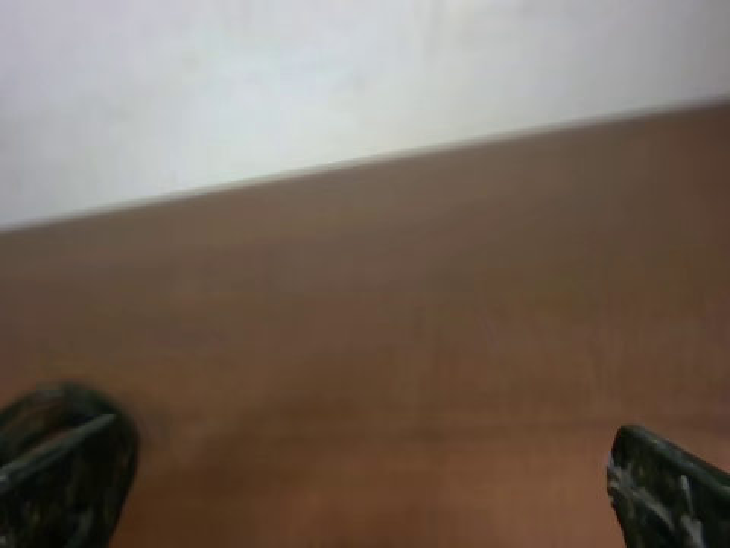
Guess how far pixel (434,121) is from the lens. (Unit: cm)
58.1
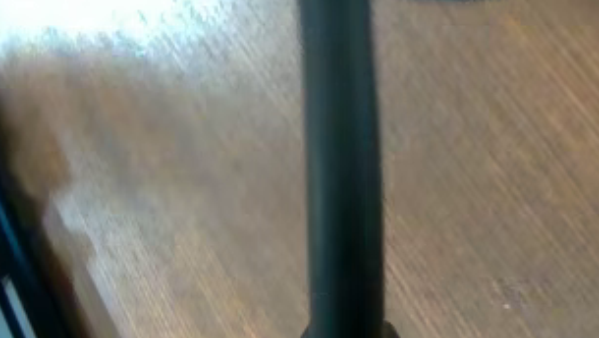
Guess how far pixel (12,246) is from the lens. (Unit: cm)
34.1
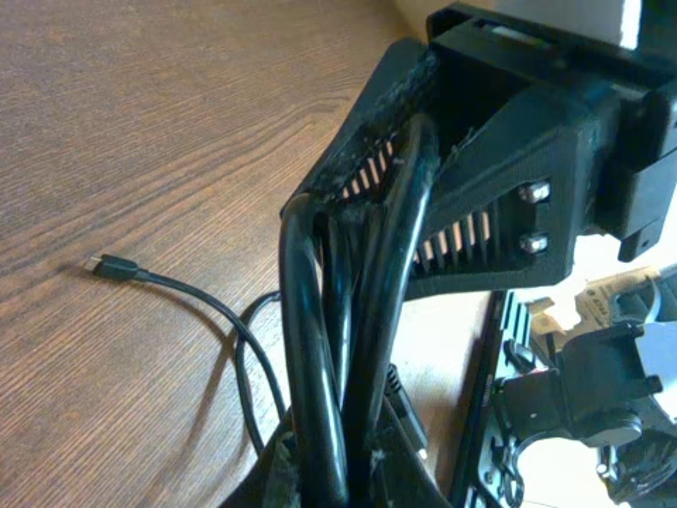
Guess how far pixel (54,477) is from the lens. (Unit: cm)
21.4
